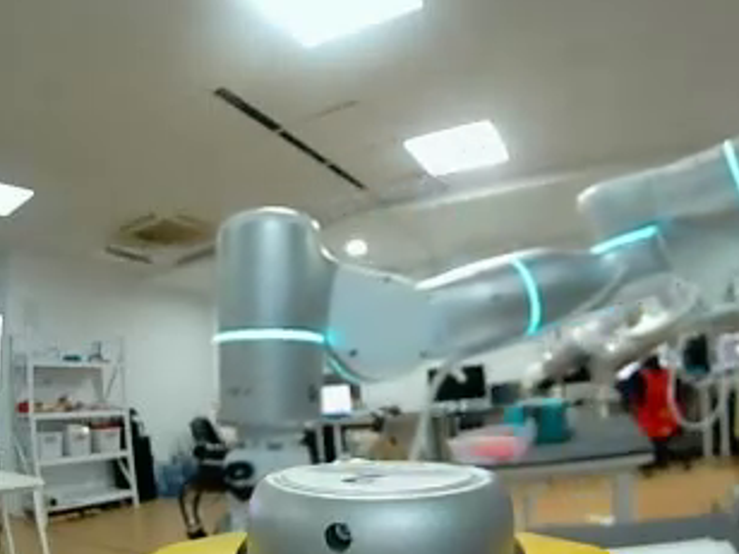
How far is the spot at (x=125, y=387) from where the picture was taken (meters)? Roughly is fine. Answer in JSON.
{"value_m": 4.93}
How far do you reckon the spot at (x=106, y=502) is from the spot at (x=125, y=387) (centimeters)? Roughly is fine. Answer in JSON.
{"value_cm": 126}
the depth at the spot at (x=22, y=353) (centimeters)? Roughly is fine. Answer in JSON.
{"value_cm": 401}
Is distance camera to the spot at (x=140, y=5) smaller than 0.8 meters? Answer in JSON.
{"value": false}
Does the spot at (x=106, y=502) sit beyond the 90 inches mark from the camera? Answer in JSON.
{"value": true}
